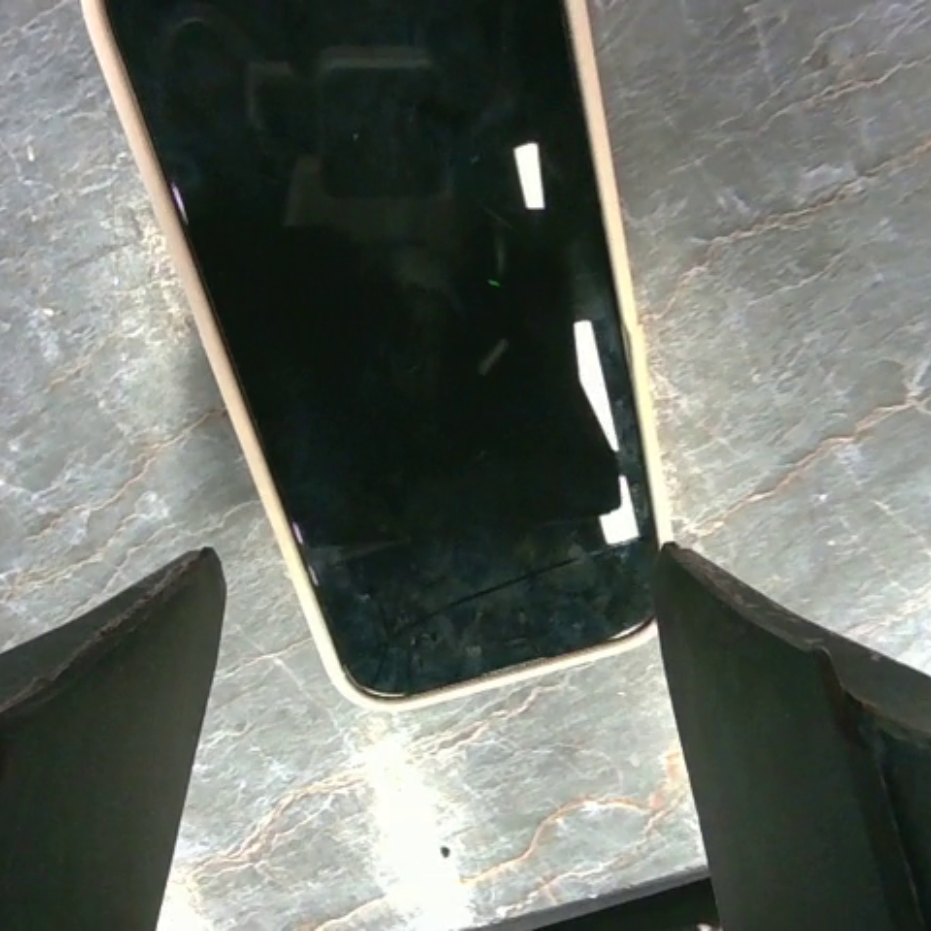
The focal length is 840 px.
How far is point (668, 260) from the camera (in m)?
0.159
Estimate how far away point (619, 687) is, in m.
0.196
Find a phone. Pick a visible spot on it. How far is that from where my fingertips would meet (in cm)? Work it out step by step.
Where the fingertips would meet: pixel (439, 572), depth ≈ 14.9 cm
Phone: pixel (371, 134), depth ≈ 13.5 cm
Ahead = object depth - fingertip depth = 13.5 - 14.9 = -1.4 cm
Right of the fingertips ≈ -1.1 cm
Down from the fingertips ≈ -7.2 cm
Straight-line distance = √(ahead² + right² + down²) = √((-1.4)² + (-1.1)² + (-7.2)²) = 7.4 cm
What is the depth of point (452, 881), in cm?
21.5
